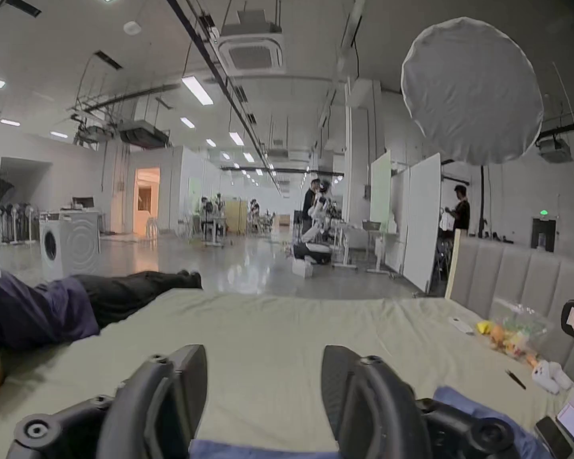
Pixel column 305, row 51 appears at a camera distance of four hundred forty-one centimetres.
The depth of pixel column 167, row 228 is six hundred forty-seven centimetres.
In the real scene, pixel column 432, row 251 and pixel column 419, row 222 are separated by sixty centimetres, point to point.
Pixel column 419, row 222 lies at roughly two hundred ninety-four centimetres from the camera.
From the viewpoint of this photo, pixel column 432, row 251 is two hundred forty-seven centimetres away.
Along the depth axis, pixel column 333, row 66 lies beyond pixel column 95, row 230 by two hundred eighty-five centimetres.
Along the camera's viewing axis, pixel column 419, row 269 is two hundred seventy-nine centimetres out.
